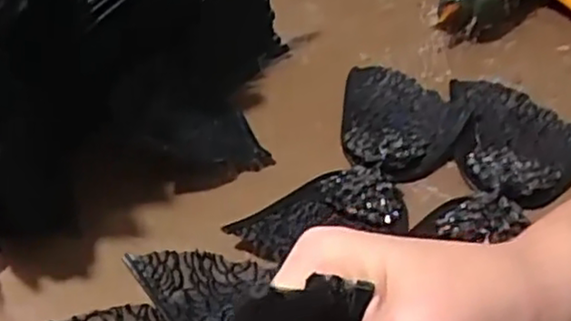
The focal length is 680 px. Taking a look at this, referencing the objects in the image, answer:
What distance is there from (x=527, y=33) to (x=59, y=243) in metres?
0.43

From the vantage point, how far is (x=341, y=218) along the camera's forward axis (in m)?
0.44

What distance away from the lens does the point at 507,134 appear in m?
0.50

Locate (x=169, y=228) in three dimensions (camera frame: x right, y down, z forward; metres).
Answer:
(-0.075, 0.044, 0.435)

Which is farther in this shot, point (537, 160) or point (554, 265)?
point (537, 160)

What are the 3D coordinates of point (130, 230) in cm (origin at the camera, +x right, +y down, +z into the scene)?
(-10.0, 4.5, 43.1)

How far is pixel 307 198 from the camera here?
0.45 metres

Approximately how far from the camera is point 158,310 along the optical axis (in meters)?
0.36

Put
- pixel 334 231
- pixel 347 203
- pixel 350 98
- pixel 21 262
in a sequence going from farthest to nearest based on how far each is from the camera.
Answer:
pixel 350 98, pixel 347 203, pixel 21 262, pixel 334 231

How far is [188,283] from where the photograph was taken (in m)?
0.37

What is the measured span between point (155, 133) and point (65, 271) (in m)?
0.10

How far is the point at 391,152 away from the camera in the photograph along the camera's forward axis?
18.48 inches

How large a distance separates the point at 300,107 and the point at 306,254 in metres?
0.31

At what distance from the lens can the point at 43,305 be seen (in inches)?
15.13

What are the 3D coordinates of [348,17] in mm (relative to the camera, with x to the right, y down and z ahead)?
(55, -128, 634)

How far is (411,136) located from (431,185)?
0.131 feet

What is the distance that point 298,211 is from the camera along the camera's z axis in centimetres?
44.0

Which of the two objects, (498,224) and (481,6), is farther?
(481,6)

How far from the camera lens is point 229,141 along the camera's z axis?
1.582 feet

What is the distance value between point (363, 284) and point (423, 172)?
10.54 inches

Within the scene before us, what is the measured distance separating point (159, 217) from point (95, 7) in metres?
0.14

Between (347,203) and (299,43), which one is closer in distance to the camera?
(347,203)

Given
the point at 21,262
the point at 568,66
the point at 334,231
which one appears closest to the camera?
the point at 334,231
